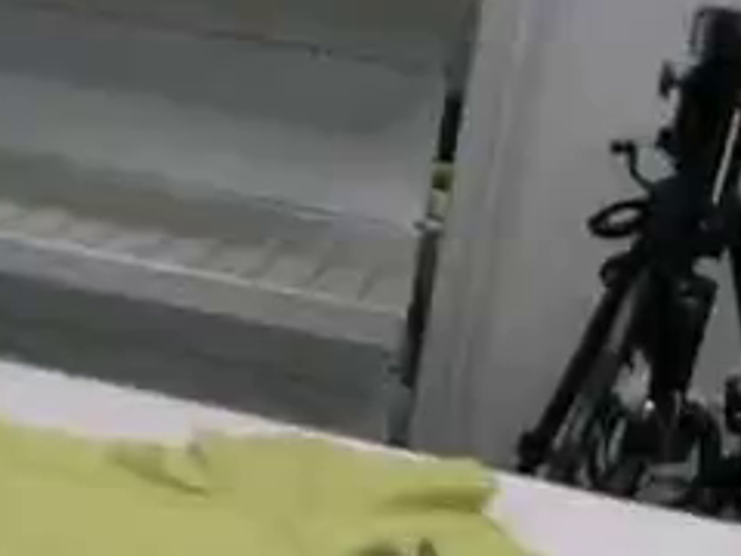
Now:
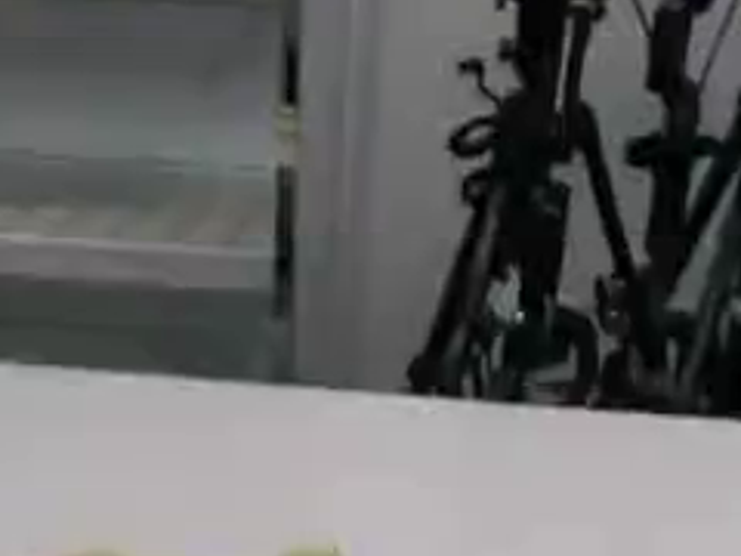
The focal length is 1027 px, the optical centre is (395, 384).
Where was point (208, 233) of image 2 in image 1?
[343, 283]
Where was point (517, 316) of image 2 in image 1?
[644, 406]
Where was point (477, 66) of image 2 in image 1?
[630, 149]
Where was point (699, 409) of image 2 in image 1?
out of view
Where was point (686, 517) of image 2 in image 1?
out of view
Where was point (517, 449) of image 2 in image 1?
[647, 554]
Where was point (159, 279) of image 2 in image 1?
[287, 322]
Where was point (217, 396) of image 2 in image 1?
[342, 454]
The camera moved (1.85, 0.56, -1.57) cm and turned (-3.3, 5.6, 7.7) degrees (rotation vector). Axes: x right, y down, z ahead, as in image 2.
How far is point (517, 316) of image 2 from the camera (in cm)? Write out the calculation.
Same point in image 1: (644, 406)
Lens distortion: small
Corrected for the turn = (644, 406) rotated by (3.3, -5.6, -7.7) degrees = (537, 321)
Parallax in x = 537 - 517 = 20 px
Pixels from centre = 537 - 395 = 142 px
Depth = (focal length * move right - pixels from centre * move ahead) / parallax = (1027 * 1.85 - 142 * (-1.57)) / 20 = (1899.95 - (-222.94)) / 20 = 2122.89 / 20 = 106.1 cm
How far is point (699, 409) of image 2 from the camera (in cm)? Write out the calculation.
Same point in image 1: out of view, so can't triangulate
Depth by eye ~ 115.0 cm
